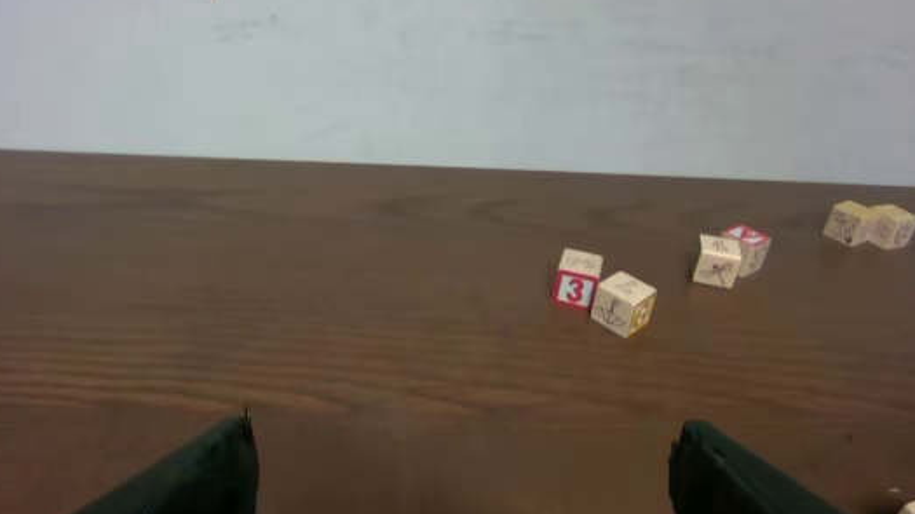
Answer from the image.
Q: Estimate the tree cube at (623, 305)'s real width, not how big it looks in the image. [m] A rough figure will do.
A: Around 0.04 m.
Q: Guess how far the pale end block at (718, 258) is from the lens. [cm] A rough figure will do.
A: Around 43 cm.
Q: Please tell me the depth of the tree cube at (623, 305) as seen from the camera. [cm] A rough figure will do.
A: Around 38 cm.
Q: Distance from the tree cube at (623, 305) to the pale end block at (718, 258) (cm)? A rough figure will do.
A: Around 11 cm.
